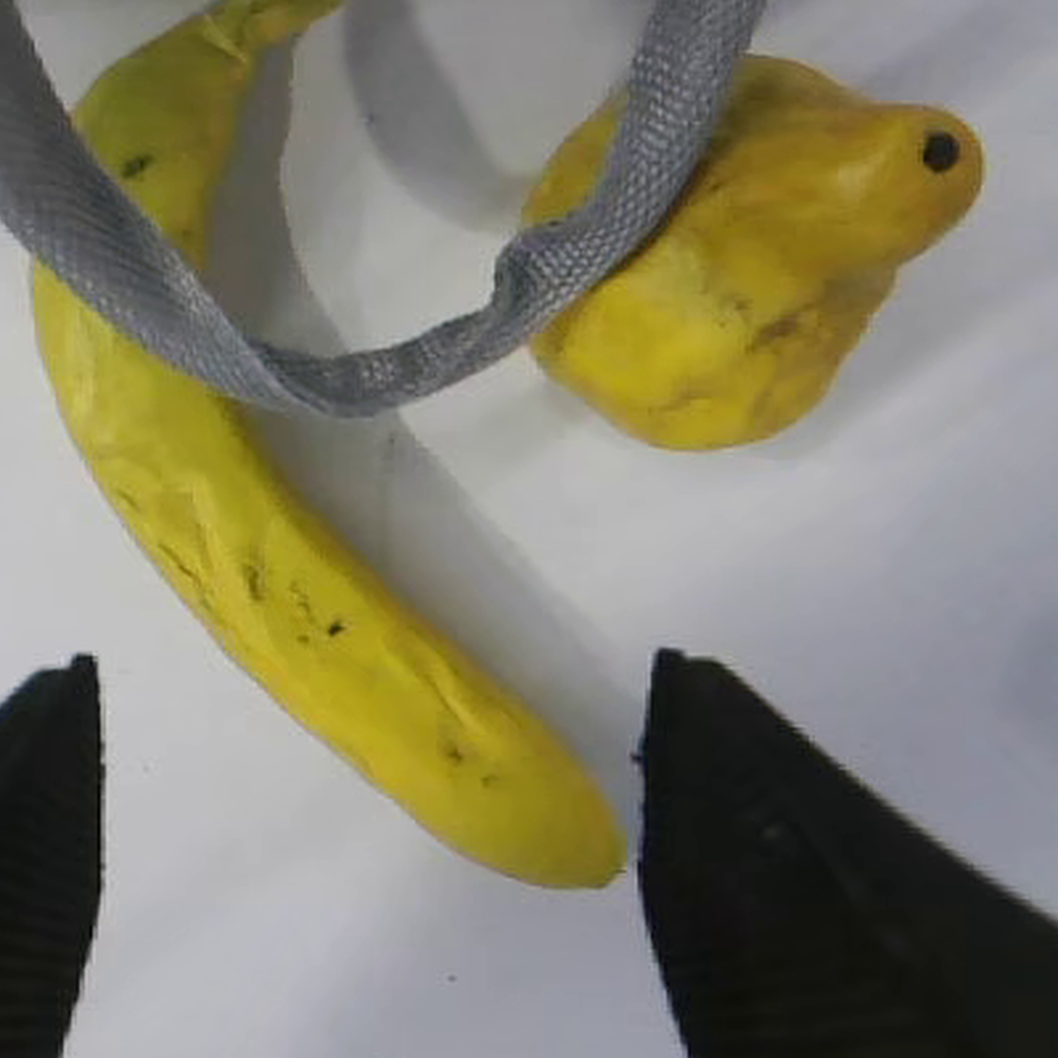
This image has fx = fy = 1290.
[INFO] object length the pear @ (741,271): 7.1 cm
[INFO] required jaw opening for the pear @ (741,271): 3.9 cm
[INFO] depth reading for the banana @ (284,548): 23.7 cm
